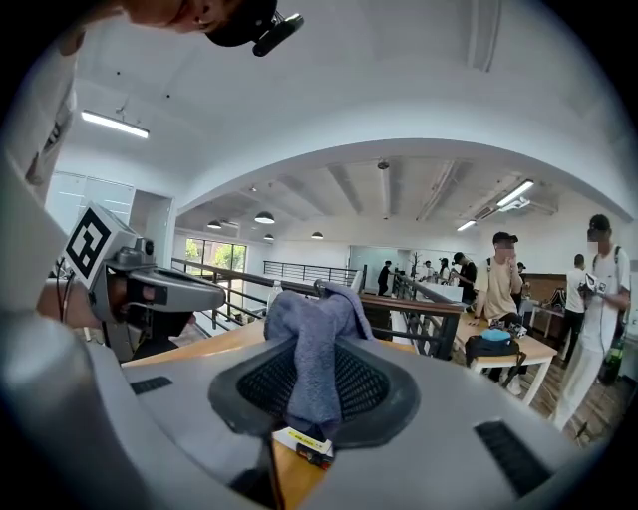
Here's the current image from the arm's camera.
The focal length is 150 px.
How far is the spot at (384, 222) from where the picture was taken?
The spot at (384, 222) sits 565.2 cm from the camera.
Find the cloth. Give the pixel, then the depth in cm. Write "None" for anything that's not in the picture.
(310, 364), 8.3 cm
